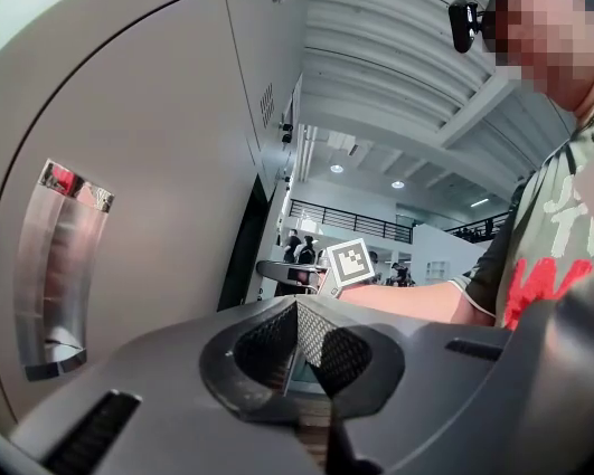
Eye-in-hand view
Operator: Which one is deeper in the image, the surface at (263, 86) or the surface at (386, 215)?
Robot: surface at (386, 215)
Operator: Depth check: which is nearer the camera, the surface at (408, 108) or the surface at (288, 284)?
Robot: surface at (288, 284)
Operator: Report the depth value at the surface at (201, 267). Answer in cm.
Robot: 19.4
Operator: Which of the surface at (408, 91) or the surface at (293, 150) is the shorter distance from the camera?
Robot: surface at (293, 150)
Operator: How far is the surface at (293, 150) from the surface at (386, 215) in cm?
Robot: 681.6
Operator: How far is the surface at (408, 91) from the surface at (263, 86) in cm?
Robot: 182.7
